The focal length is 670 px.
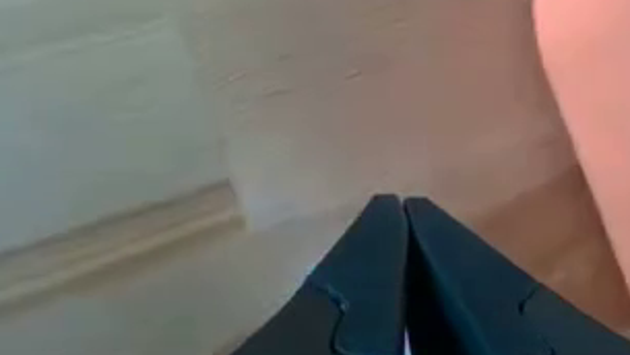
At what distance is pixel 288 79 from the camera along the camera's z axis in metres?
0.13

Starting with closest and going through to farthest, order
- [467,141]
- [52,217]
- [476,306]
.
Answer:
[476,306]
[52,217]
[467,141]

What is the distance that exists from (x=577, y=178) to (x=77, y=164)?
10.1 cm

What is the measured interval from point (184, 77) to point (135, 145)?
15mm

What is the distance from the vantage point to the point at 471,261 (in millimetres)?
80

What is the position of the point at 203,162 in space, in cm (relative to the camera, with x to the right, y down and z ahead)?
(-2.0, -0.3, 12.4)

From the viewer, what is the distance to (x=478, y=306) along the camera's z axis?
0.226 ft

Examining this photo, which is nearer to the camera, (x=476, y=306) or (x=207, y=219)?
(x=476, y=306)

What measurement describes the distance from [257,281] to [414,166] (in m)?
0.04

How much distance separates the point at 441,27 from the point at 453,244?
2.64 inches

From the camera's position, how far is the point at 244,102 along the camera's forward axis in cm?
12.7

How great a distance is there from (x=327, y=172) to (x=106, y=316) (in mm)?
47

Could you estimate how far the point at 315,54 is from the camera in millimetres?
130

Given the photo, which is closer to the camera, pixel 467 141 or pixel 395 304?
pixel 395 304

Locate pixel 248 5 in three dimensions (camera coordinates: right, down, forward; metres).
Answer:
(-0.013, -0.034, 0.128)

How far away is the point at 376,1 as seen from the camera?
13.4cm

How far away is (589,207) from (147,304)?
93 millimetres

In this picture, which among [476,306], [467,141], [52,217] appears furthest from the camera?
[467,141]

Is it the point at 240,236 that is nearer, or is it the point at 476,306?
the point at 476,306

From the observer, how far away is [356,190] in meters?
0.13

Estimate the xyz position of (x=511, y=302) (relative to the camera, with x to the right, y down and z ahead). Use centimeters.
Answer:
(2.0, 1.3, 6.9)

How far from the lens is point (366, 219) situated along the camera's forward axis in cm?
9.3

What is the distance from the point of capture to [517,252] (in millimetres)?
139
